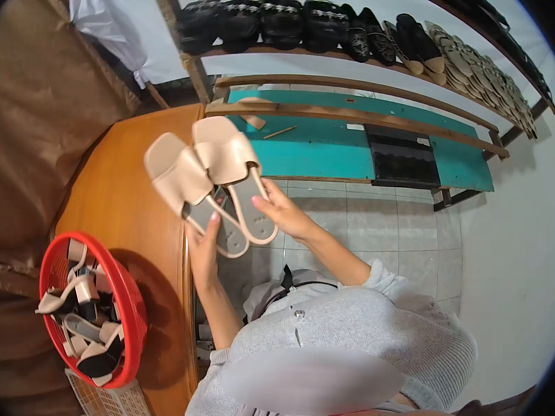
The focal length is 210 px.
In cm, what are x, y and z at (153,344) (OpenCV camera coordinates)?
(-38.3, 43.6, 48.5)

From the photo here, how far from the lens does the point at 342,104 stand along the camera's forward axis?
0.84m

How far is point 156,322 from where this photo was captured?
50.7 cm

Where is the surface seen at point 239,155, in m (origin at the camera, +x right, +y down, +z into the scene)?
(-0.062, -0.086, 0.339)

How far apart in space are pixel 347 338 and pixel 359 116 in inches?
24.51

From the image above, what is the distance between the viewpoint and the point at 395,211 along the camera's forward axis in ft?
4.35

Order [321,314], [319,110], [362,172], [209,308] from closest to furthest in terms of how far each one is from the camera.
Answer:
[321,314] → [209,308] → [319,110] → [362,172]

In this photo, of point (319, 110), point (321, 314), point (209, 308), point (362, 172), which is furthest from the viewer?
point (362, 172)

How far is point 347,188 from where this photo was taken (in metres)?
1.37

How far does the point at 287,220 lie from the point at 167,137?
0.23 meters

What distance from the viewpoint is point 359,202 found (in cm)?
133.6

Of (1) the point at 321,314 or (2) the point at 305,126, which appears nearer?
(1) the point at 321,314

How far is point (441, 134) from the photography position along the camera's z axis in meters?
0.57

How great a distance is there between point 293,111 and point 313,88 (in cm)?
138.7

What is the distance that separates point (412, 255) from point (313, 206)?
80.0cm

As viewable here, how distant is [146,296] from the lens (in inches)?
20.68

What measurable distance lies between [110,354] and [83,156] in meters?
0.82

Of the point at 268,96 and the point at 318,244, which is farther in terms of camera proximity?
the point at 268,96

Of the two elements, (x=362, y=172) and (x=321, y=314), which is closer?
(x=321, y=314)

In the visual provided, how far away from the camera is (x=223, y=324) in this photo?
1.080 ft

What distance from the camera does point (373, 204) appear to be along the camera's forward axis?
133.3 centimetres

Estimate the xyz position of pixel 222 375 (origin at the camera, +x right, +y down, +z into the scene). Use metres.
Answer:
(-0.061, 0.199, 0.188)

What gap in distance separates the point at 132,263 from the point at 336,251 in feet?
2.00
